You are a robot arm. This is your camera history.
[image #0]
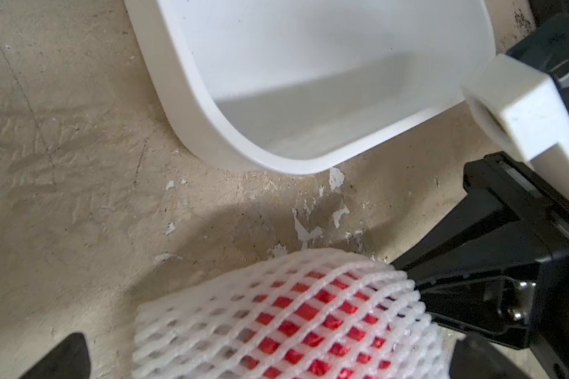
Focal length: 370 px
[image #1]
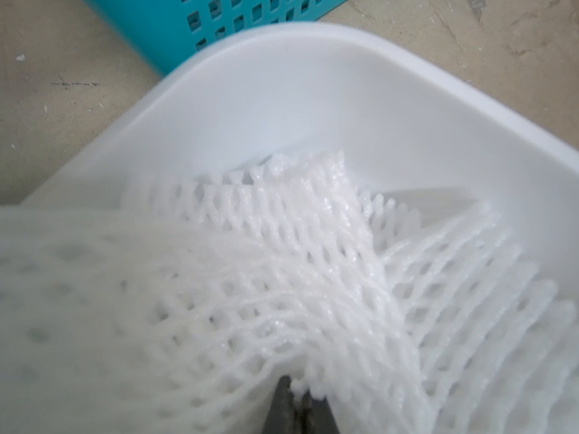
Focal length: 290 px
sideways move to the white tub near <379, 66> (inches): 1.0 right
